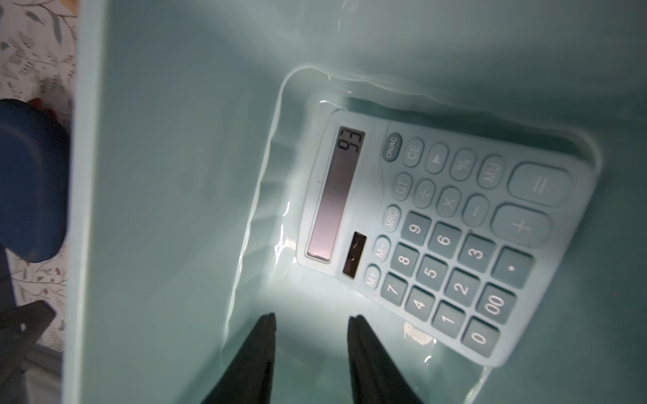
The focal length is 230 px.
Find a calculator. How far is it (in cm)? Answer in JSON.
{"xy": [441, 217], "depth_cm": 14.4}
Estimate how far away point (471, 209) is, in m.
0.13
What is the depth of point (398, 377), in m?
0.07
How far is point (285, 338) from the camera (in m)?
0.23
